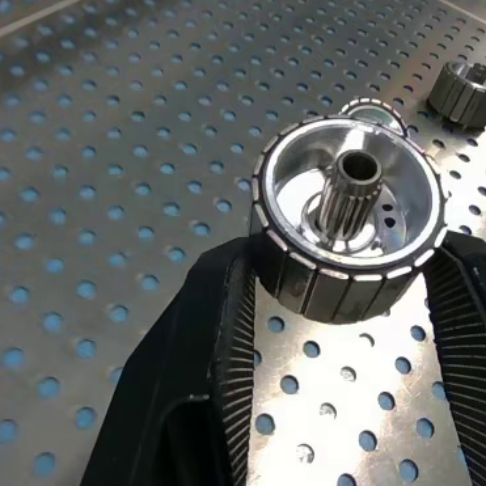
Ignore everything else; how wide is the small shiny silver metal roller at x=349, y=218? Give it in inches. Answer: 1.5
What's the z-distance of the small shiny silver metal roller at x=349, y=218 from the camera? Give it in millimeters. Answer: 92
